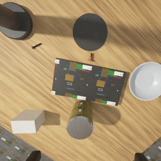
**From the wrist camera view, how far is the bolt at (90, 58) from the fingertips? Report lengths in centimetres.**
30.1 centimetres.

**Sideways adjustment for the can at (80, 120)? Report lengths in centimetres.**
2.1 centimetres to the left.

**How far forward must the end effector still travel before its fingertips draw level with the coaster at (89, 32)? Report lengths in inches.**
11.8 inches.

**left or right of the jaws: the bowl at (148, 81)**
Right.

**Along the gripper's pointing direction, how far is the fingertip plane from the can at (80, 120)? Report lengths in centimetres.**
17.7 centimetres.

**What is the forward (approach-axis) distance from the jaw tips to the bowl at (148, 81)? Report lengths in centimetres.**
29.9 centimetres.

